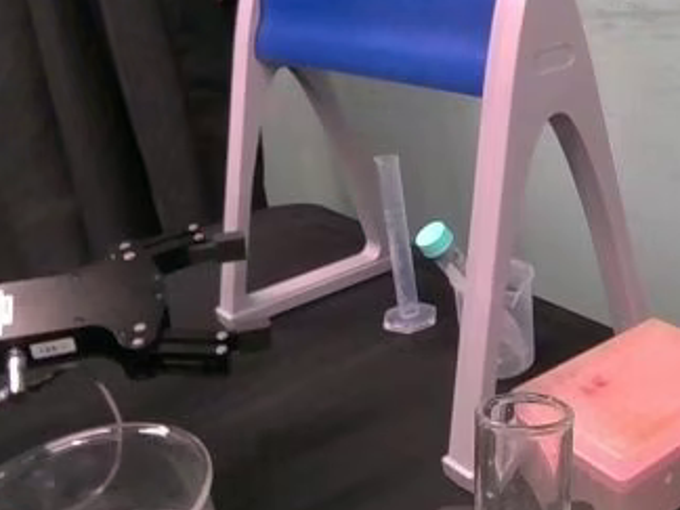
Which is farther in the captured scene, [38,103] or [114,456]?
[38,103]

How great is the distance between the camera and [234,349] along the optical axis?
45.5 cm

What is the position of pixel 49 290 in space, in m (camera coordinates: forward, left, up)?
(0.467, 0.152, -0.019)

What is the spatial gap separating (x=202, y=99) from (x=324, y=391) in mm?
532

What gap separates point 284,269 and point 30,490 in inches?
17.61

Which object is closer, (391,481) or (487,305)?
(487,305)

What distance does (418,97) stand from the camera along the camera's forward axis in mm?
1152

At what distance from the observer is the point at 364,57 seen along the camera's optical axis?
507 millimetres

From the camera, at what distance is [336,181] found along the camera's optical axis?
1491 mm

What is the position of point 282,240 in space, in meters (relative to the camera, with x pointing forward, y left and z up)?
(0.835, 0.054, 0.015)

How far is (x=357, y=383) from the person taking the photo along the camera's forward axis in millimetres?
571

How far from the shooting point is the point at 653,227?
85.2 centimetres

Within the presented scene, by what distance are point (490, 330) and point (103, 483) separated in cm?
19.4

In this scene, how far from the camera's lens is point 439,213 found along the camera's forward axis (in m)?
1.20

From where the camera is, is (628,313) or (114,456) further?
(628,313)

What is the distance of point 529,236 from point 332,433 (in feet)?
1.91

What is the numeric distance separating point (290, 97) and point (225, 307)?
0.89 m

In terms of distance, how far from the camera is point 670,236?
836 millimetres

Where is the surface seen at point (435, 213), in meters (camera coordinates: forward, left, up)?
(1.210, -0.142, 0.062)

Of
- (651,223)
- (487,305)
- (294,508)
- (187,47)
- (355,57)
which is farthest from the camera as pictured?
(187,47)

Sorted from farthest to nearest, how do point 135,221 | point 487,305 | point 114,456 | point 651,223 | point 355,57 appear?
point 135,221 → point 651,223 → point 355,57 → point 487,305 → point 114,456

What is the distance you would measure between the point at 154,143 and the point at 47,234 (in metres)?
0.29

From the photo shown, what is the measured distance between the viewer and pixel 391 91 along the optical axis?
120.7cm
